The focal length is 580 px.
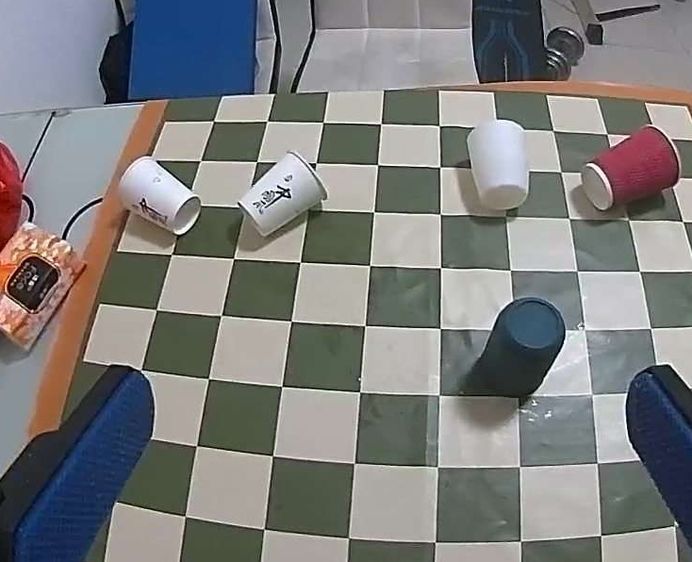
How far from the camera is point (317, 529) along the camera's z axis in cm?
51.8

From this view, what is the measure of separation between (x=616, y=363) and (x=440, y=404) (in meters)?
0.20

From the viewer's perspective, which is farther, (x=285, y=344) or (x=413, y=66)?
(x=413, y=66)

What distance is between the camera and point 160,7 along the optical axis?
1.16 metres

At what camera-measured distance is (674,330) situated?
583 mm

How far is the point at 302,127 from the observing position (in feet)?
2.56

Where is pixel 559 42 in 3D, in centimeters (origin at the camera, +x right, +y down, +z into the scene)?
(75.6, -83.1, 182.6)

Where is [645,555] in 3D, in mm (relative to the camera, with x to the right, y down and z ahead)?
(282, 281, 467)

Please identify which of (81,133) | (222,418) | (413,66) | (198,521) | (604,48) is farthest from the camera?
(604,48)

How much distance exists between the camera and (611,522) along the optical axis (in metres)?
0.49

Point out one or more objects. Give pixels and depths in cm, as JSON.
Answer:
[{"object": "green-and-cream checkered table", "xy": [327, 409], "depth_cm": 57.9}]

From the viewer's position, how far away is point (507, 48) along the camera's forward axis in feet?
5.57

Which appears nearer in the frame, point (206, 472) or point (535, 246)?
point (206, 472)

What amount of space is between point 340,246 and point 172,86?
2.462ft

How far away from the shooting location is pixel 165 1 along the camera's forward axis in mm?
1152

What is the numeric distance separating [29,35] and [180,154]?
52.3 centimetres

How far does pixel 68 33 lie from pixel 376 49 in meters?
0.73

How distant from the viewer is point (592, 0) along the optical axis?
2105 millimetres
